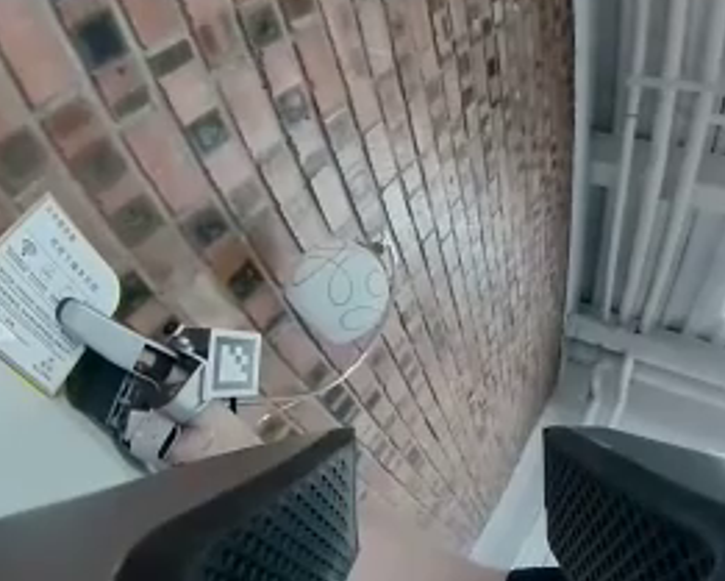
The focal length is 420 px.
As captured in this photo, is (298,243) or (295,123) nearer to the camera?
(295,123)

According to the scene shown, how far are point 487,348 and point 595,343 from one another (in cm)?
156.5

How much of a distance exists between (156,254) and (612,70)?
2.11 metres

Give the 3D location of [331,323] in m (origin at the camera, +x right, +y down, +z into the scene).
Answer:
(-0.037, 0.041, 0.523)

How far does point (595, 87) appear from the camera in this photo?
1.75 meters

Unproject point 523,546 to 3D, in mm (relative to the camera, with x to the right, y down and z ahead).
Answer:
(943, 1674, 2415)

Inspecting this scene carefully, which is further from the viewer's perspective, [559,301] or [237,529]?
[559,301]

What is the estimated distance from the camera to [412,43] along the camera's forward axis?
2.083 ft

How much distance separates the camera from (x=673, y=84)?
1.16m

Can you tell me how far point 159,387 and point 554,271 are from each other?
1903mm

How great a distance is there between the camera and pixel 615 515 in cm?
6.9

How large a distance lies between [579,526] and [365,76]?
63.9 centimetres

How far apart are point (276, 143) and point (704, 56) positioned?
1.54 metres

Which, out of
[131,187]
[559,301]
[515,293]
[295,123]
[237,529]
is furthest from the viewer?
[559,301]

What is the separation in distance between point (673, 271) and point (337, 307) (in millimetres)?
2753

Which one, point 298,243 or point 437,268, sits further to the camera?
point 437,268

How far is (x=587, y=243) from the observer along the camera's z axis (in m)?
2.35

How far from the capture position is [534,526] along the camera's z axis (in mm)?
2475

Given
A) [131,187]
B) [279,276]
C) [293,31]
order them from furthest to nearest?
[279,276]
[293,31]
[131,187]

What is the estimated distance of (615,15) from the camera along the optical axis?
140.9cm

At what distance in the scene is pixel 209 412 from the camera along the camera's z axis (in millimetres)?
404

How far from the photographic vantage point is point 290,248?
0.62 metres

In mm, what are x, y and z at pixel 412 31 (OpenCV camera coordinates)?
(71, -435, 625)
